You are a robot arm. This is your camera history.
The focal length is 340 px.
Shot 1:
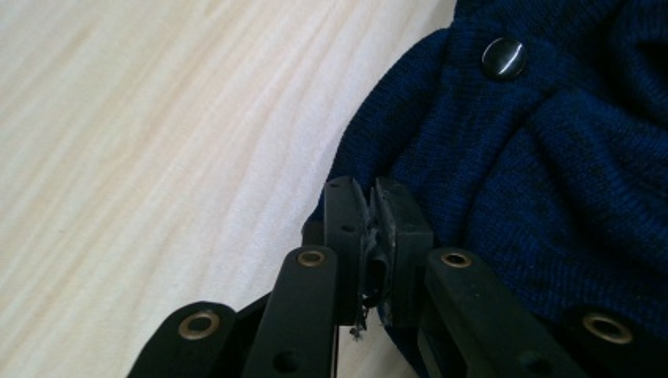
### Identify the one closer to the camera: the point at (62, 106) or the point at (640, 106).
the point at (640, 106)

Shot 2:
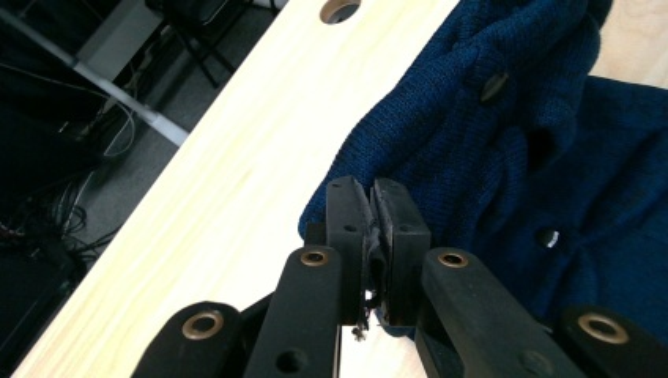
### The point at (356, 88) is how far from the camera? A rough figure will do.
around 33 cm

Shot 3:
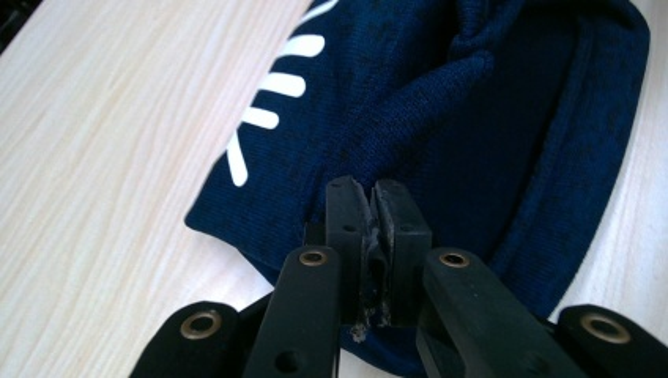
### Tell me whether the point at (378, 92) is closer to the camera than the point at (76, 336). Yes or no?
yes

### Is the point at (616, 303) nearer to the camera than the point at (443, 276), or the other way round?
the point at (443, 276)

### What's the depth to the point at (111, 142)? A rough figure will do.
around 26 cm

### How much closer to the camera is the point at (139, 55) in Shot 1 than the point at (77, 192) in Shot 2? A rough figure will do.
163 cm

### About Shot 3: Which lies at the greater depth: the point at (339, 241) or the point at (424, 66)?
the point at (424, 66)

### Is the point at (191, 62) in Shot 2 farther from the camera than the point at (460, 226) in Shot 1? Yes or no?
yes

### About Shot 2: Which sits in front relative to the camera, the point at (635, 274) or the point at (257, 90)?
the point at (635, 274)

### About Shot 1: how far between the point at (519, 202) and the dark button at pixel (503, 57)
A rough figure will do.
around 5 cm

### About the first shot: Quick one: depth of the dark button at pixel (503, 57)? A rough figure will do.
around 10 cm

